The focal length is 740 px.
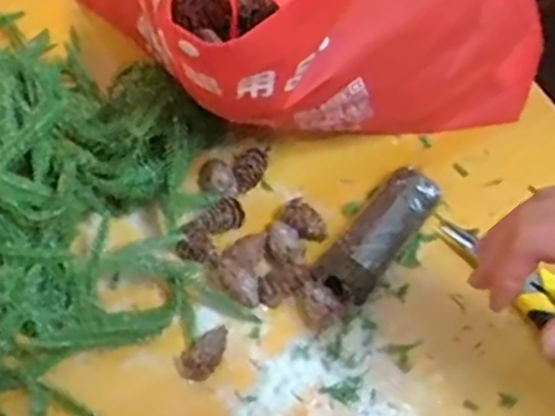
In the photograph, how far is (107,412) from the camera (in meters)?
0.453

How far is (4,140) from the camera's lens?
0.481 m

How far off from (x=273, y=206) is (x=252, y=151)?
0.043 meters

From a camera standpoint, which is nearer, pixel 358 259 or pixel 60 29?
pixel 358 259

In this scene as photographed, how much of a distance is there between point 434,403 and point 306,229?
5.46 inches

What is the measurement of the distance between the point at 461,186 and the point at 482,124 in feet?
0.191

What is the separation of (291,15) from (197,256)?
200 millimetres

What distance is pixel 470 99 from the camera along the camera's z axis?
0.564 m

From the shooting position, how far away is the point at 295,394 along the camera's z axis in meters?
0.464

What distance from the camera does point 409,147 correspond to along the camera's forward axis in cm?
56.3

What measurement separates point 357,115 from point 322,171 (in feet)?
0.211

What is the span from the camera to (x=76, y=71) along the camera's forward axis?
1.887 feet

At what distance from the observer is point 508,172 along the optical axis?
1.827 ft

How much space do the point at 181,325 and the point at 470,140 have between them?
26.2 centimetres

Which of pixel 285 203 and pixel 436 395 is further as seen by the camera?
pixel 285 203

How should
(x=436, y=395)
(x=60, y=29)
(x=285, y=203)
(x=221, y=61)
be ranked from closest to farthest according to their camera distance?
1. (x=221, y=61)
2. (x=436, y=395)
3. (x=285, y=203)
4. (x=60, y=29)

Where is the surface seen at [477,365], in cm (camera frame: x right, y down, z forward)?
(12.8, 10.1, 47.8)

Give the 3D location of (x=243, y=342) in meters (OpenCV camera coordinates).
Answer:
(-0.022, 0.087, 0.480)

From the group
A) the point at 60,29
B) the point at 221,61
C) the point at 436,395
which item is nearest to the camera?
the point at 221,61

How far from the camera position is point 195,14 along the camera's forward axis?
0.482 meters

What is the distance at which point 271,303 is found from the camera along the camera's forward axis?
48.5cm

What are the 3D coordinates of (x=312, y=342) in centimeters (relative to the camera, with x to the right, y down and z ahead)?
(2.3, 8.7, 47.9)

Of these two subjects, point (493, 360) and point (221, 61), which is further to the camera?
point (493, 360)
